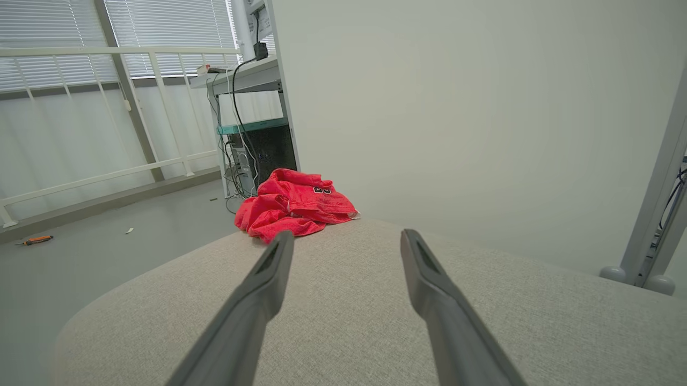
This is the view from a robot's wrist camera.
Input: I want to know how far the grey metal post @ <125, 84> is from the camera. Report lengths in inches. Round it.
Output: 82
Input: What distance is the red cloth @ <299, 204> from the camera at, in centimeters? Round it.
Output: 48
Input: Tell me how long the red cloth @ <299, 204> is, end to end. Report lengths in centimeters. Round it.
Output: 22
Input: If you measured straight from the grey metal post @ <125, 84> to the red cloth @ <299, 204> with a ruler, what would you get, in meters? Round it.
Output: 2.50
